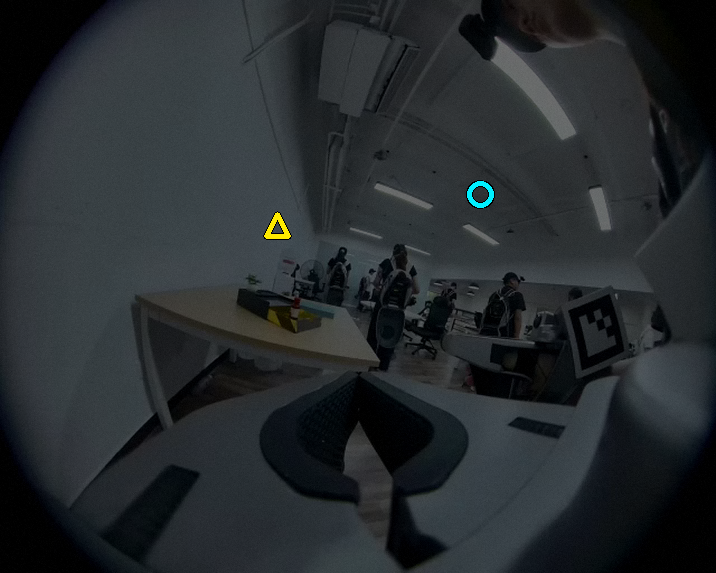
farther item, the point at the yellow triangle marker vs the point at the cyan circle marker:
The point at the cyan circle marker
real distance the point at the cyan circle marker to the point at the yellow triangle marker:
4.3m
